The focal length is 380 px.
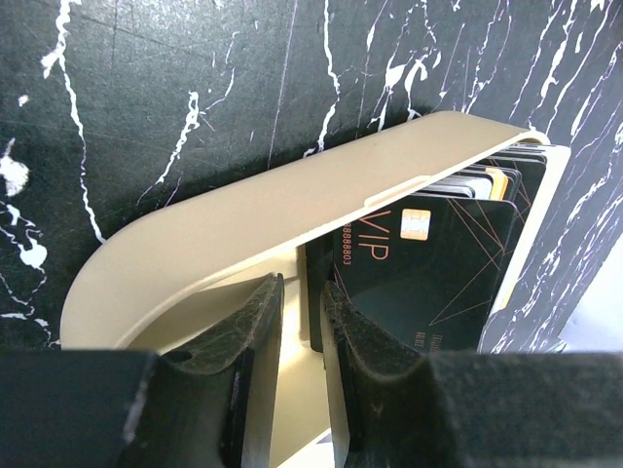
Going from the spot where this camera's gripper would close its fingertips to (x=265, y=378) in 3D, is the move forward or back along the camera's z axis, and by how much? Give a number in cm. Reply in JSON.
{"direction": "back", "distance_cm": 5.0}

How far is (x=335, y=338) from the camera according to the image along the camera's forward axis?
8.7 centimetres

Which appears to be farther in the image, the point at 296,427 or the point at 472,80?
the point at 472,80

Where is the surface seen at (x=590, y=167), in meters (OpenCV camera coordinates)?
(0.242, -0.059, 0.319)

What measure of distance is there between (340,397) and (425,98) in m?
0.132

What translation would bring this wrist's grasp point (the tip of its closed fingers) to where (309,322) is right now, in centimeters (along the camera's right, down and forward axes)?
(0.4, 1.9, 2.1)

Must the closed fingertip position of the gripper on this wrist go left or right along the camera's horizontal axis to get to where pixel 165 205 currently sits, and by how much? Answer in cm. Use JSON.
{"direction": "left", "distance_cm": 4.0}

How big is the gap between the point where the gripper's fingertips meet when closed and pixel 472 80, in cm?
12.1

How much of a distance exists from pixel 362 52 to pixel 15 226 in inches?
4.54

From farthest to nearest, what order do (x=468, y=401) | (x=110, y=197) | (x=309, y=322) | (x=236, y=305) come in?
(x=309, y=322) > (x=236, y=305) > (x=110, y=197) > (x=468, y=401)

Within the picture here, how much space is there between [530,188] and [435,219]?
0.156ft

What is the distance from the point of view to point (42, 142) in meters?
0.088

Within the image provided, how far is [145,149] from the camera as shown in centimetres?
10.3

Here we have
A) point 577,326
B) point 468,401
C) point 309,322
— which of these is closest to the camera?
point 468,401

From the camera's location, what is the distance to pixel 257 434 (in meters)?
0.085

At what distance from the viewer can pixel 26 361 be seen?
0.033 metres

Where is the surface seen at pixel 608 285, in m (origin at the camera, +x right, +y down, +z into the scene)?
(0.461, 0.073, 0.571)

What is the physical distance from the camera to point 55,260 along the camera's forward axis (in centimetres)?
10.3

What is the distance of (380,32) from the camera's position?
130mm

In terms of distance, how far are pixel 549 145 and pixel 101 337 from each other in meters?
0.156

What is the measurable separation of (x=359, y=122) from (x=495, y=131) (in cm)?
4.8

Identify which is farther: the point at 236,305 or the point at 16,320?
the point at 236,305

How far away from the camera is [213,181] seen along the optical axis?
0.120 meters

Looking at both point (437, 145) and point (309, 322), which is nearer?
point (437, 145)

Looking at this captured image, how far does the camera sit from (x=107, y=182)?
0.332 ft

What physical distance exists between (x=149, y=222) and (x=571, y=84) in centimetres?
25.8

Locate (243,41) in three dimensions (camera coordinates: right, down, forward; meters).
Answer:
(-0.017, -0.054, 0.105)
